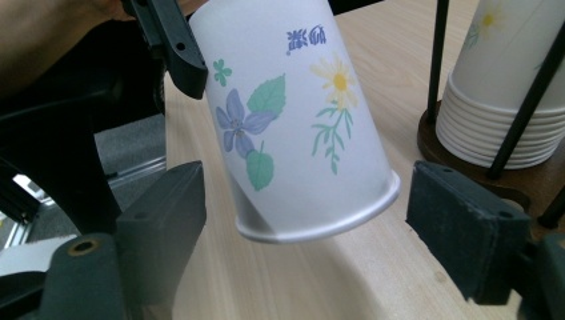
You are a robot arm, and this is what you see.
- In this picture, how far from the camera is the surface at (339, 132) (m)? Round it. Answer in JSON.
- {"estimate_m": 0.10}
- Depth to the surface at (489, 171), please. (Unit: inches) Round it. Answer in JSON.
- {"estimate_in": 7}
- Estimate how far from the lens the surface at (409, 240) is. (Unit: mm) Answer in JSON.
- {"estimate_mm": 177}
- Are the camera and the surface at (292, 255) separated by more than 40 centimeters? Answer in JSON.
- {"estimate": false}
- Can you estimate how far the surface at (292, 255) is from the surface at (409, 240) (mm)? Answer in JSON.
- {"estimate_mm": 73}
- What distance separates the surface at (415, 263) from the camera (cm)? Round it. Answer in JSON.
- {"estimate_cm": 17}
